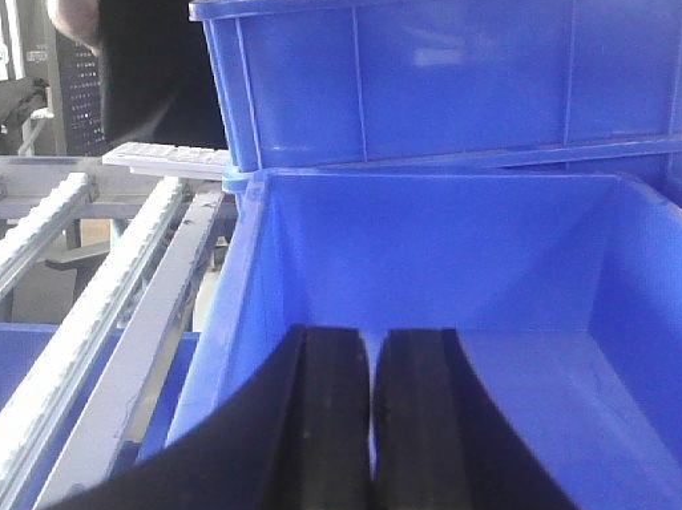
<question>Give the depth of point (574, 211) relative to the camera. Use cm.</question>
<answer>60 cm</answer>
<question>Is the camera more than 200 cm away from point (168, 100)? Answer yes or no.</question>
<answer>no</answer>
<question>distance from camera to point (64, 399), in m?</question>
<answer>0.58 m</answer>
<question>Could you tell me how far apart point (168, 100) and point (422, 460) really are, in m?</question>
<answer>1.02 m</answer>
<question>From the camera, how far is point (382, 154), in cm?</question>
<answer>60 cm</answer>
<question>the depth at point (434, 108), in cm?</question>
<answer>58 cm</answer>
